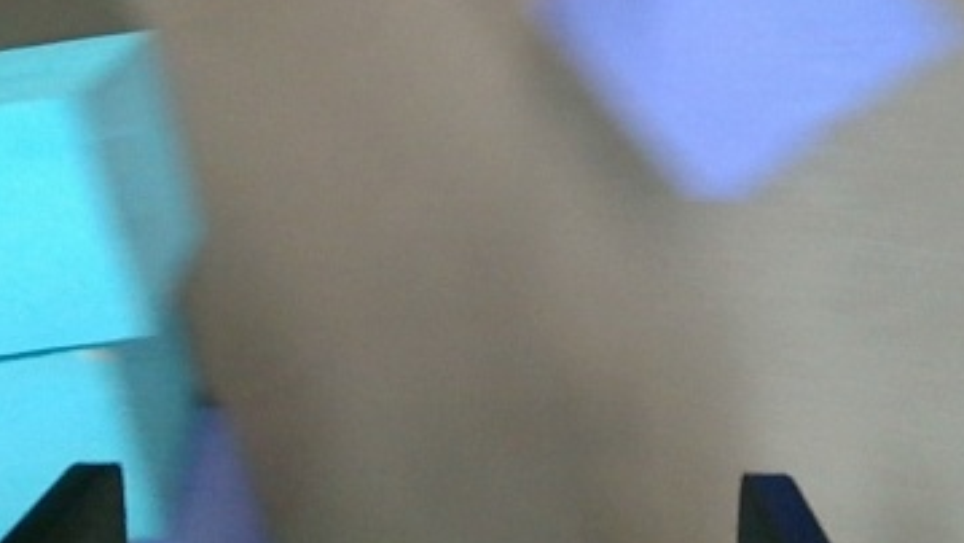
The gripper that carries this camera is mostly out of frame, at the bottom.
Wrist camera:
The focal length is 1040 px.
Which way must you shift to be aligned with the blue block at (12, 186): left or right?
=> left
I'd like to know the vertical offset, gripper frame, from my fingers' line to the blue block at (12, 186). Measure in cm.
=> 4.3 up
